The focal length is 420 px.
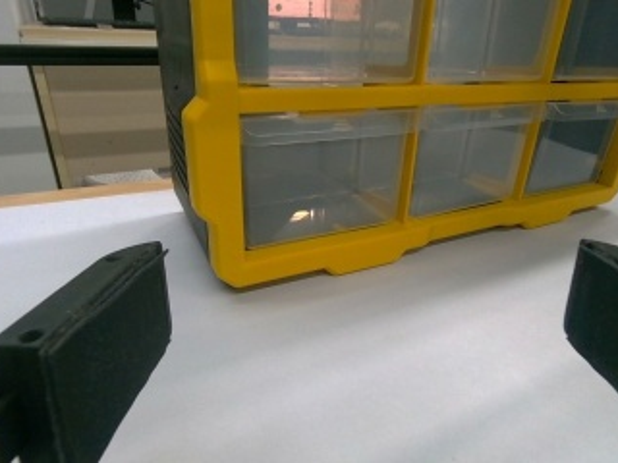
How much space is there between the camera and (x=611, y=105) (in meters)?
0.343

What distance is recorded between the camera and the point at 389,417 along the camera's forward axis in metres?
0.179

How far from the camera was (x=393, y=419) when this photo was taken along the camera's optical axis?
179 millimetres

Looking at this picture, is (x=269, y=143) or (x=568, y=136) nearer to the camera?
(x=269, y=143)

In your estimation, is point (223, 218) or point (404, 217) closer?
point (223, 218)

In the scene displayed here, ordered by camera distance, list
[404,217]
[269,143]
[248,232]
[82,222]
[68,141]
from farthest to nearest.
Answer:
[68,141] → [82,222] → [404,217] → [248,232] → [269,143]

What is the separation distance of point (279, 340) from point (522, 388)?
0.122 metres

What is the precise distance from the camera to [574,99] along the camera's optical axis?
0.323 m

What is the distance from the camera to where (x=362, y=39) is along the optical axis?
235mm

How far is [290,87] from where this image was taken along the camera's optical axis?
0.732 feet

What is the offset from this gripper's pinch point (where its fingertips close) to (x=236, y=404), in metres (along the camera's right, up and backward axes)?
(-0.045, -0.069, -0.072)

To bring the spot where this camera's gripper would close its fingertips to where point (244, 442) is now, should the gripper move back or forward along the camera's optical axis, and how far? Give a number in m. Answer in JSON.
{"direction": "forward", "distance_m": 0.054}

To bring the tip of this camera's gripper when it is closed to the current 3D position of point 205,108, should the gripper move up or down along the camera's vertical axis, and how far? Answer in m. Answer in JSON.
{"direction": "up", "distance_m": 0.066}

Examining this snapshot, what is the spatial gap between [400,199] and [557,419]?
16.1 cm

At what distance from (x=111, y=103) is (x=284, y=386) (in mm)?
1325

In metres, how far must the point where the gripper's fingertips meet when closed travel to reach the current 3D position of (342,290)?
0.158

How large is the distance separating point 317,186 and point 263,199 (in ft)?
0.118

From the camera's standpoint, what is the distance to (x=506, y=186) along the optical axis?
0.343 metres

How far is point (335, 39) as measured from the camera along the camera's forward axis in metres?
0.228

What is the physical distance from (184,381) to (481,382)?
141mm

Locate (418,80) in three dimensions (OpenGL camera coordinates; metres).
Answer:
(0.068, 0.094, -0.258)

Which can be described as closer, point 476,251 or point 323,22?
point 323,22

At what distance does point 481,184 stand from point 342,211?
12.9 centimetres

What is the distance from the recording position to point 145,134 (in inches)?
53.97

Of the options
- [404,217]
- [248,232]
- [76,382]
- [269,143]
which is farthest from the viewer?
[404,217]

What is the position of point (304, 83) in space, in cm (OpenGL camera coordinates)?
(-0.3, 8.1, -22.9)

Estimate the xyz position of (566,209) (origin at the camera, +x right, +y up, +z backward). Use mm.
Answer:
(233, 20, -370)
